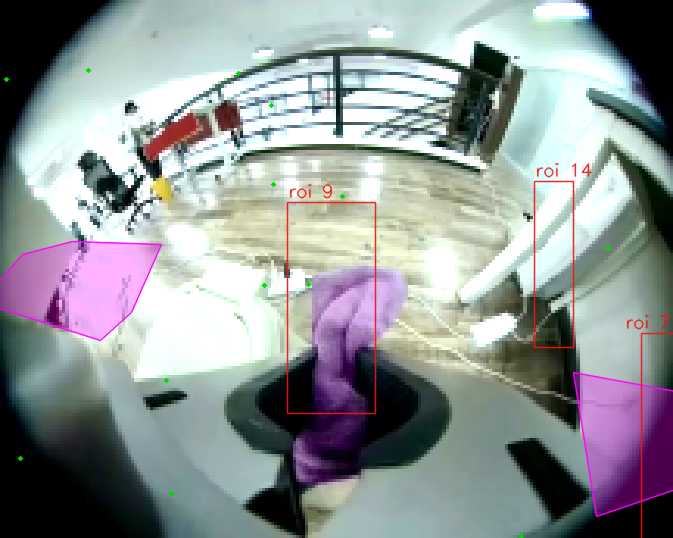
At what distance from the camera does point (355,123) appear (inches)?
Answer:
around 51.6 inches
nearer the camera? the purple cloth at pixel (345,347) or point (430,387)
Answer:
point (430,387)
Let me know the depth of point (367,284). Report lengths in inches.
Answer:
around 4.9 inches
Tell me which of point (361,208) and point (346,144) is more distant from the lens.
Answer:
point (346,144)
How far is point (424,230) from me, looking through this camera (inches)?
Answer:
around 29.9 inches
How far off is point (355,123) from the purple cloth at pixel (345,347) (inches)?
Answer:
around 78.6 inches
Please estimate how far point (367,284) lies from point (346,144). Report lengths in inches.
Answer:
around 72.4 inches
